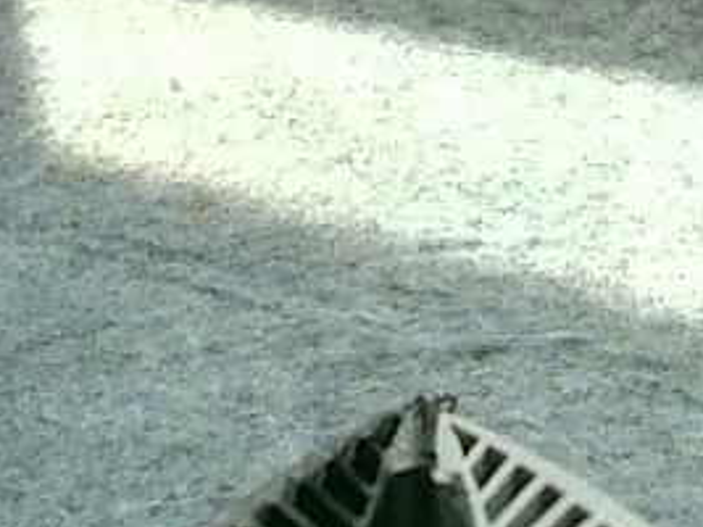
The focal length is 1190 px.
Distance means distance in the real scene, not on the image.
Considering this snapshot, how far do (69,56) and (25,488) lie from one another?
4.39 inches

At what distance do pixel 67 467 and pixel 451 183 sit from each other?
0.09m

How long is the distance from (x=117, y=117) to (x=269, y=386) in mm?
82

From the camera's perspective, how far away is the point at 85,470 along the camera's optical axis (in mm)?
219

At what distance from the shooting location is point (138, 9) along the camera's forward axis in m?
0.29

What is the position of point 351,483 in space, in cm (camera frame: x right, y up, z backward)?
(0.0, -2.1, -11.5)

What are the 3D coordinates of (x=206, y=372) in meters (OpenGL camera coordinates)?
(-0.027, -0.021, -0.229)

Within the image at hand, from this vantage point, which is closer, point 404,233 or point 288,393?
point 288,393

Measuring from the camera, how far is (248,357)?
0.23 metres

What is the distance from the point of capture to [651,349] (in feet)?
0.73

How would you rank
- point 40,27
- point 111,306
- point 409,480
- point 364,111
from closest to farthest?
point 409,480 → point 111,306 → point 364,111 → point 40,27

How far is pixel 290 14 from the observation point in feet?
0.95

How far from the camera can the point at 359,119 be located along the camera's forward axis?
0.27 m

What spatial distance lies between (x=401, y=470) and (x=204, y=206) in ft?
0.48

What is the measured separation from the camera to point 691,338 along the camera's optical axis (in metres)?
0.22

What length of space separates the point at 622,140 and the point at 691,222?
0.03 meters

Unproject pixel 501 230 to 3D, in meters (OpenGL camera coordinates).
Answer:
(0.031, 0.007, -0.242)

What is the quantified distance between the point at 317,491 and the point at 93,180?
6.42 inches

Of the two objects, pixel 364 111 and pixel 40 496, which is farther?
pixel 364 111

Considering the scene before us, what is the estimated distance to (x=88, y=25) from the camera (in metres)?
0.29

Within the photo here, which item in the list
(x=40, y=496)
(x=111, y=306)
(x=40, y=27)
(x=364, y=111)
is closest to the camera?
(x=40, y=496)

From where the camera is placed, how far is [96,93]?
0.28 metres

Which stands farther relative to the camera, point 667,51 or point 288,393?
point 667,51
